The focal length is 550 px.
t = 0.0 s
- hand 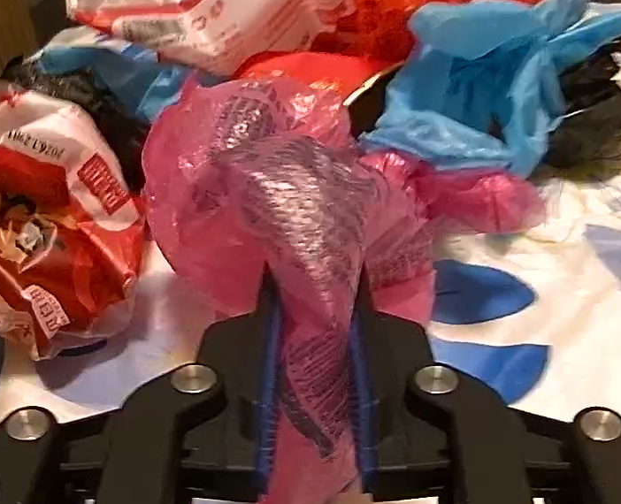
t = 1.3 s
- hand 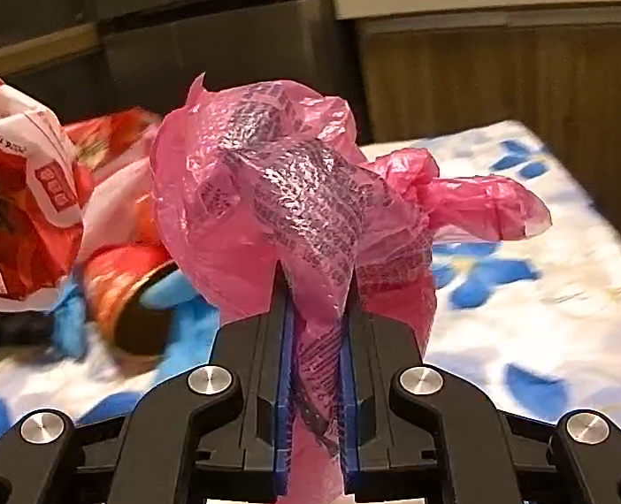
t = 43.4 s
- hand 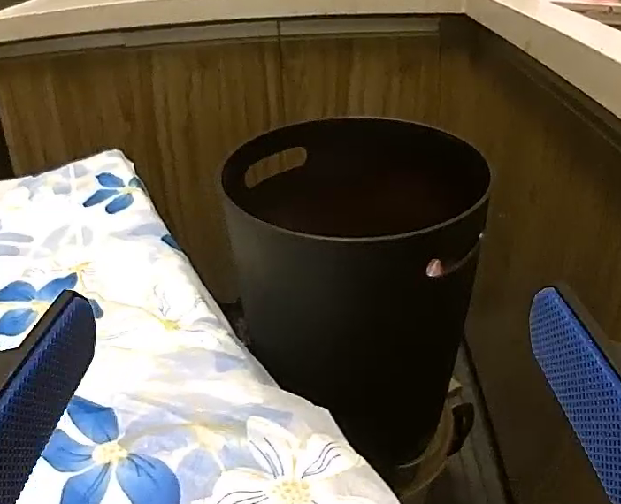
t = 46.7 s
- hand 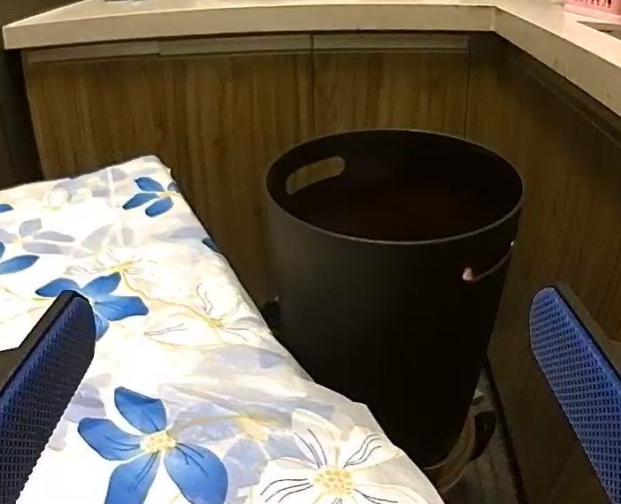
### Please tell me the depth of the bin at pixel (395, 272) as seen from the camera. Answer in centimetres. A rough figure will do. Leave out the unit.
37

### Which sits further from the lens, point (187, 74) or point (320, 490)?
point (187, 74)

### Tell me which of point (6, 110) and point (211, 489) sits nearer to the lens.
point (211, 489)

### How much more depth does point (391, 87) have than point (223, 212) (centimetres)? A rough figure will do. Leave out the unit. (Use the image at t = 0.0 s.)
6

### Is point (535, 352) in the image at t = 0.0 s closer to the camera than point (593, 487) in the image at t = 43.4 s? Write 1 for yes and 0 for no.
1

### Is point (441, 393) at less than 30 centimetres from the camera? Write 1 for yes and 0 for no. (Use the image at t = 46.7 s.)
0

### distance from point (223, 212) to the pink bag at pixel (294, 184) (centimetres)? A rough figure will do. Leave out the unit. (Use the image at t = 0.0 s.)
2

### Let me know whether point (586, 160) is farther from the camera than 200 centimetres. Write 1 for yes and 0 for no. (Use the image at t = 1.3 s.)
0

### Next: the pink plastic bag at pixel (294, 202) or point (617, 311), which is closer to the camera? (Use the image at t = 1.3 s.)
pink plastic bag at pixel (294, 202)

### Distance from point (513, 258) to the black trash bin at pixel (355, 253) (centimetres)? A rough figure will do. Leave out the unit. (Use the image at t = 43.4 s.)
54

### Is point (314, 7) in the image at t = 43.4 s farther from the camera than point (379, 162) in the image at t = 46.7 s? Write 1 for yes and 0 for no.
1

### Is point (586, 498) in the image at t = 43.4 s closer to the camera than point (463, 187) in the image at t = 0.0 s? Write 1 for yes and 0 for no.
0

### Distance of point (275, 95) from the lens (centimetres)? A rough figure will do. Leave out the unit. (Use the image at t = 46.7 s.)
99

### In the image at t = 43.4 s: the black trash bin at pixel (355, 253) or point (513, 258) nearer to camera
black trash bin at pixel (355, 253)

